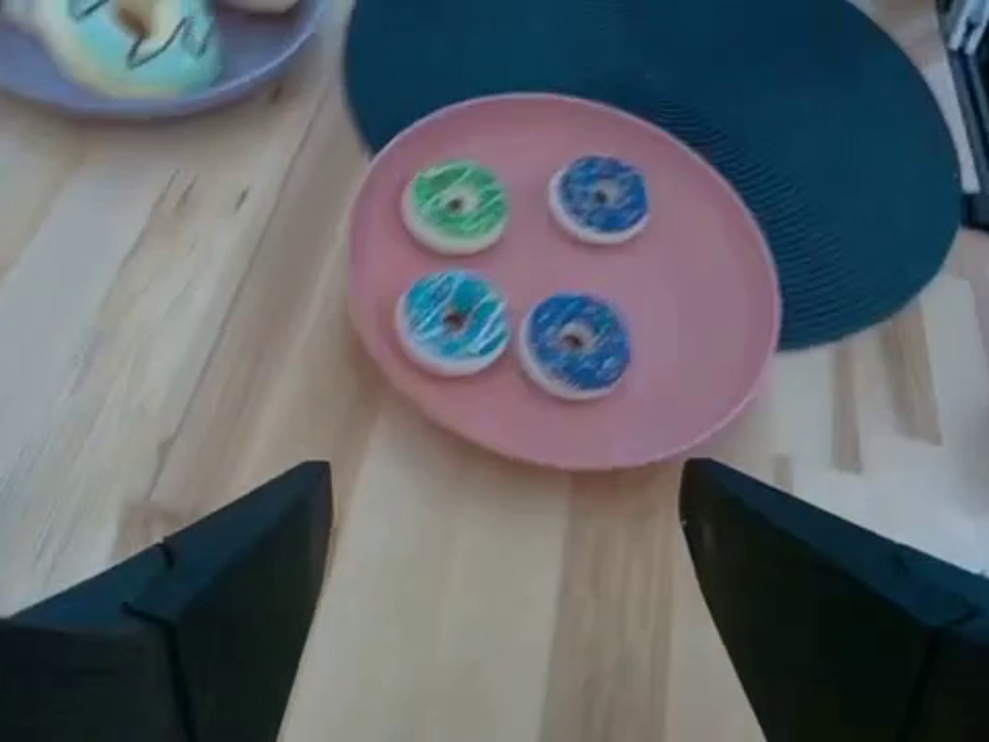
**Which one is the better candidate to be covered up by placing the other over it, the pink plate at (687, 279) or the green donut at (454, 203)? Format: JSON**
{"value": "the green donut"}

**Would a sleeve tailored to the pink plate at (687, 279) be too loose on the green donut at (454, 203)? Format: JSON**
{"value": "yes"}

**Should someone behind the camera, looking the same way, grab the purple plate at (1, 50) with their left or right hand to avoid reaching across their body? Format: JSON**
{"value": "left"}

